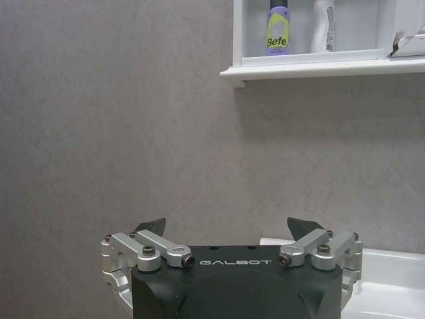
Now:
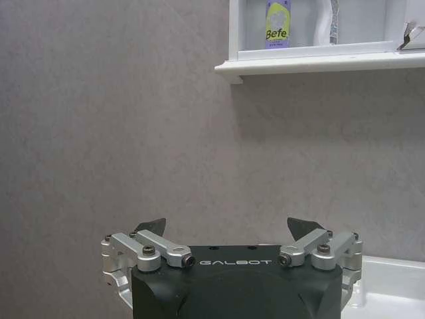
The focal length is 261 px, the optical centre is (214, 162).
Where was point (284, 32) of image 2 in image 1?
[284, 41]
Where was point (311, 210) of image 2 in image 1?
[310, 206]
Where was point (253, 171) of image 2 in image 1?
[255, 170]
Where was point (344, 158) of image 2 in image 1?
[341, 157]
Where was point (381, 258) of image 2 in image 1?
[375, 251]
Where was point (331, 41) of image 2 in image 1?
[328, 48]
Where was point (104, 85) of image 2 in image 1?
[114, 88]
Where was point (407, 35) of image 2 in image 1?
[396, 44]
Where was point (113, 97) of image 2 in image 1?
[123, 100]
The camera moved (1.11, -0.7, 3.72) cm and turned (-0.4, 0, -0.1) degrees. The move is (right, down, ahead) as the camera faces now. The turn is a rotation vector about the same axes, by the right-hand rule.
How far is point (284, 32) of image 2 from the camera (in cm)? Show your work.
Match in image 1: (284, 41)
Lens distortion: small
Without the rotation = (284, 41) rotated by (0.4, 0, 0.1) degrees = (284, 39)
Shift in y = 39 − 32 = 7 px, too small to triangulate
Depth by eye ≈ 47.3 cm
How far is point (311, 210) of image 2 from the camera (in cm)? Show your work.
Match in image 1: (310, 206)
Lens distortion: small
Without the rotation = (310, 206) rotated by (0.4, 0, 0.1) degrees = (310, 204)
Shift in y = 204 − 210 = -6 px, too small to triangulate
Depth by eye ≈ 57.0 cm
